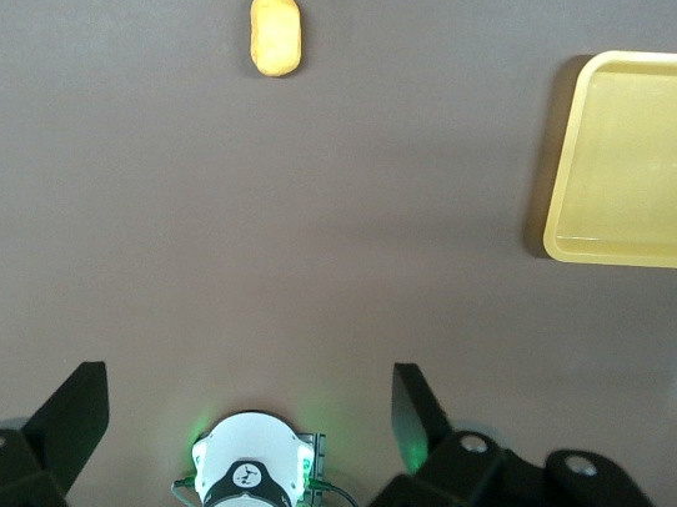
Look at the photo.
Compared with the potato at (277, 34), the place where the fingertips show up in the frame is lower.
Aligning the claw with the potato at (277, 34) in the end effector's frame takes 0.6 centimeters right and 22.4 centimeters up.
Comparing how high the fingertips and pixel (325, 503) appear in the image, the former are higher.
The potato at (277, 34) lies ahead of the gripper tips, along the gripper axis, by 38.6 centimeters.
